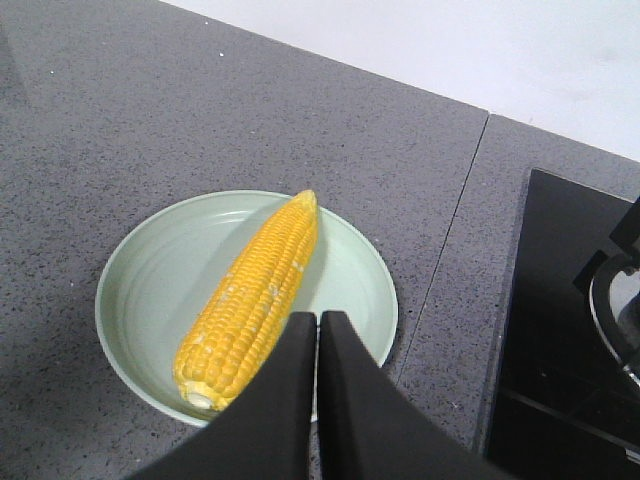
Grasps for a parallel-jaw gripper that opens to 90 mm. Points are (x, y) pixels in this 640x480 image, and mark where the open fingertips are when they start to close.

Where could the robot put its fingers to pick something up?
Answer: [[215, 278], [308, 316]]

